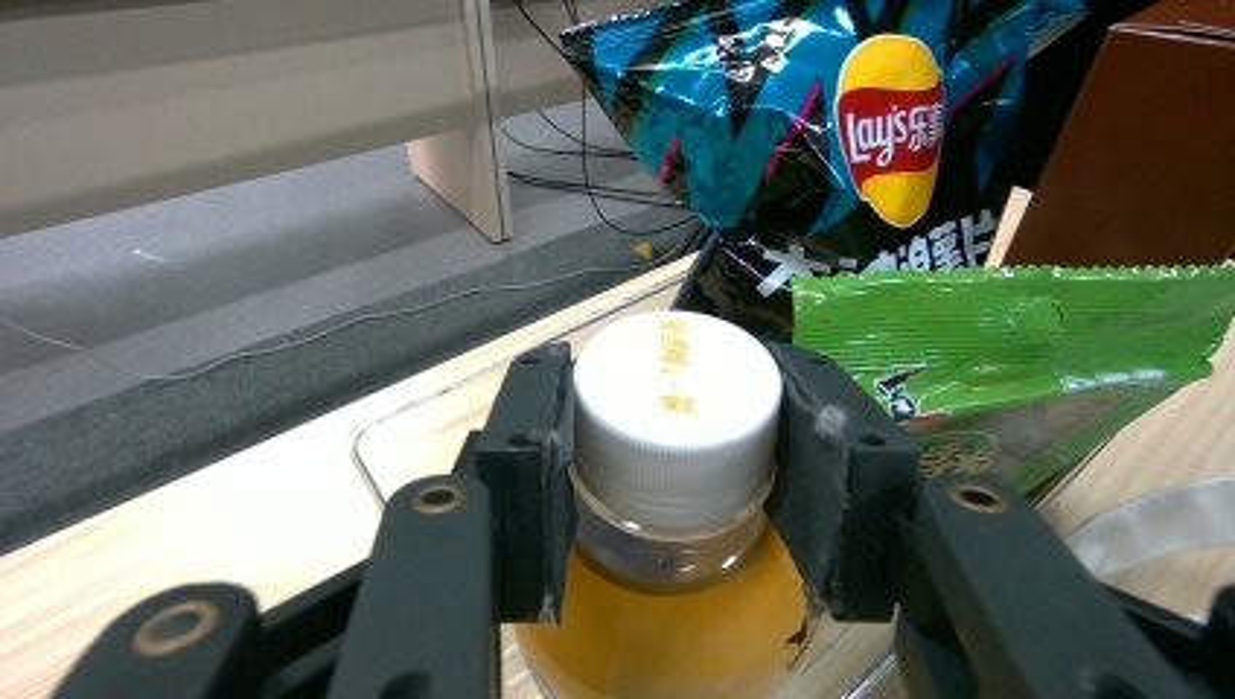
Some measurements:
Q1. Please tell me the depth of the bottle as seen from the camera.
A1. ~88 millimeters

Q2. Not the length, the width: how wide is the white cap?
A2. ~27 millimeters

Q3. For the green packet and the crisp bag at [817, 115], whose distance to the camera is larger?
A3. The crisp bag

